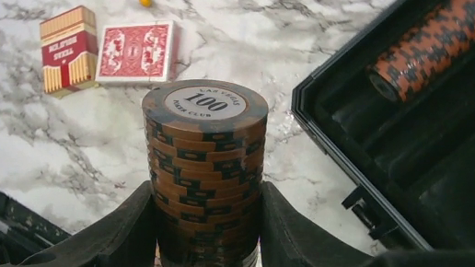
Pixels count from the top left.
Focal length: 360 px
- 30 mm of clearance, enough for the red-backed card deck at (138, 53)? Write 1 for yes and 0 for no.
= 0
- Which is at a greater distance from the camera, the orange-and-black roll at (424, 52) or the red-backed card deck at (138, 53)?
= red-backed card deck
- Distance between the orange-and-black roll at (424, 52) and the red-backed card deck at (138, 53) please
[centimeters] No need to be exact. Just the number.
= 27
